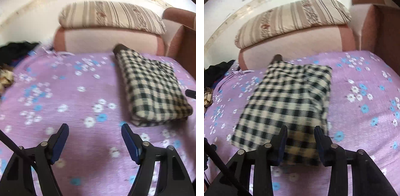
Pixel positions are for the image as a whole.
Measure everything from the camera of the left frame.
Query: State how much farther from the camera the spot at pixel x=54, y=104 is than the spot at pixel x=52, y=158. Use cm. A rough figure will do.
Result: about 18 cm
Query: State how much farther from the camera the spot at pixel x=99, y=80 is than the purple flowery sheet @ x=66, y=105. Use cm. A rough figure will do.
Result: about 7 cm
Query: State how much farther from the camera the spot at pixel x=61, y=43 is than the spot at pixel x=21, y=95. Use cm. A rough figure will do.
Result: about 22 cm
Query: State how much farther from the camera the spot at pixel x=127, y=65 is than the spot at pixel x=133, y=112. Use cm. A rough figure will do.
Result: about 9 cm
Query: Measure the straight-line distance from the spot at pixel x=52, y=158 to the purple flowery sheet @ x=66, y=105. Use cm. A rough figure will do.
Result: about 19 cm
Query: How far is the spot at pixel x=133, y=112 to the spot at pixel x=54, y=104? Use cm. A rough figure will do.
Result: about 20 cm
